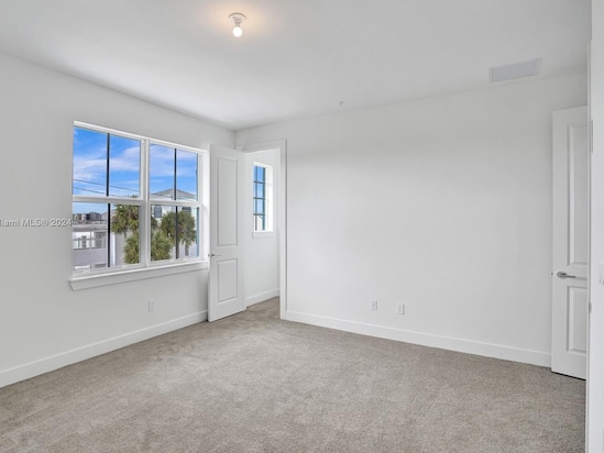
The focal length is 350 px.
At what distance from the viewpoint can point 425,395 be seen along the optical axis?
9.08ft

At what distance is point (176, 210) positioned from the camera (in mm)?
4385

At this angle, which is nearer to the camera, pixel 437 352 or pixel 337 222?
pixel 437 352

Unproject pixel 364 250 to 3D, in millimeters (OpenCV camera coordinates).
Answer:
(737, 281, 4258)

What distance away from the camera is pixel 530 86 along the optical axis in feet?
11.2

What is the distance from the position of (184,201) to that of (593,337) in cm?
402

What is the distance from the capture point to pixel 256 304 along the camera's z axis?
18.6ft

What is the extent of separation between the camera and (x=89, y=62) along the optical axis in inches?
112

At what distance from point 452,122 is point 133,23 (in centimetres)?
309

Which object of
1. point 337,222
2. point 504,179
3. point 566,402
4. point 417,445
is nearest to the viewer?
point 417,445

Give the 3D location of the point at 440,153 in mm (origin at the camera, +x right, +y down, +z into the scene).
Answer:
(1464, -778, 3839)

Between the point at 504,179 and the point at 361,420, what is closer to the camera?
the point at 361,420

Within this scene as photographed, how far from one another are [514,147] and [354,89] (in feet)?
5.35

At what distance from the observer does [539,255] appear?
11.2 ft

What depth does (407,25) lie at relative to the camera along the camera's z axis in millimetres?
2436

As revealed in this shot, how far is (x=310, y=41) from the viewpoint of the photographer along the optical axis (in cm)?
260

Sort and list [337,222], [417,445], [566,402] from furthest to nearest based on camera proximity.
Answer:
[337,222], [566,402], [417,445]

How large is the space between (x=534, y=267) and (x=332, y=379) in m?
2.16

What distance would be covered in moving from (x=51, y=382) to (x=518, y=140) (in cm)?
466

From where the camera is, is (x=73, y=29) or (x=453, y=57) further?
(x=453, y=57)

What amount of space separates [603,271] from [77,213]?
3880mm

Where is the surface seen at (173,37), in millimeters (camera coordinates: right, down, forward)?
(-928, -1356, 2480)

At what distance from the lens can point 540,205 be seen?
3.41 m
